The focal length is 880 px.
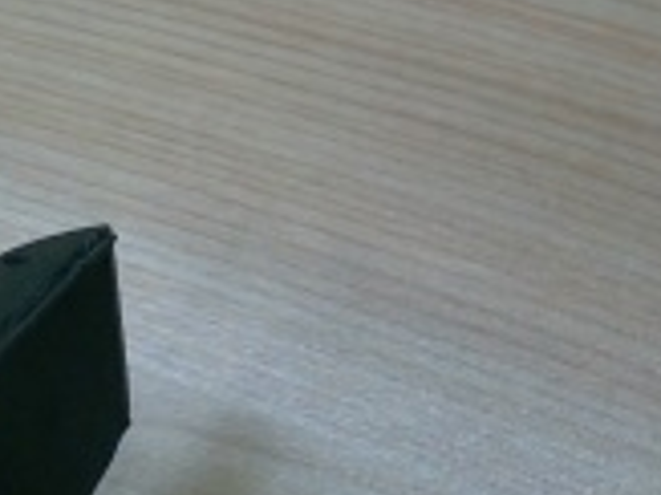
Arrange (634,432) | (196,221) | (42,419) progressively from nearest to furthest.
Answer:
1. (42,419)
2. (634,432)
3. (196,221)

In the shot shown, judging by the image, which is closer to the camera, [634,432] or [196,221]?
[634,432]

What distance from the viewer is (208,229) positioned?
129 millimetres

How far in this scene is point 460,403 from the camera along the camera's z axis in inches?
4.36

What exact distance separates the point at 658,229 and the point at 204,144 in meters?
0.07

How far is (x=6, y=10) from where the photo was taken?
0.16 m

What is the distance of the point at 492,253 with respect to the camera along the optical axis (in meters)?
0.12

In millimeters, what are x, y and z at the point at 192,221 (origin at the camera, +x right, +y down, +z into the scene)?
(-19, -4, 130)

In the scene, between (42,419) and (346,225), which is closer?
(42,419)

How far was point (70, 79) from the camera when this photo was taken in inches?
5.74

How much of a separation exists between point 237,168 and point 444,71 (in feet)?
0.11

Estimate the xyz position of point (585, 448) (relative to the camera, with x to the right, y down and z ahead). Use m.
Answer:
(0.031, 0.024, 0.106)

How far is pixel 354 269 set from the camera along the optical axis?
122 mm

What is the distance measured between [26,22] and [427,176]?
7.6 cm

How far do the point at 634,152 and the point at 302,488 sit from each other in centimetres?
6.5

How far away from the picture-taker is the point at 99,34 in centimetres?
14.9

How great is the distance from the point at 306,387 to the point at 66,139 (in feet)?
0.19

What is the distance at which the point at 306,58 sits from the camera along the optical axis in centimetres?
14.0

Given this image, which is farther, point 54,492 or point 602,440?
point 602,440

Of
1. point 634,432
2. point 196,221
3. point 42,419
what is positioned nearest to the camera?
point 42,419

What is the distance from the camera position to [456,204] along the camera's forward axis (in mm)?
123

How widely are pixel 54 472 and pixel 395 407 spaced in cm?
4.5

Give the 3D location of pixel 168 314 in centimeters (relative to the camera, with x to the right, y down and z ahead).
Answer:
(-2.2, 0.9, 12.4)
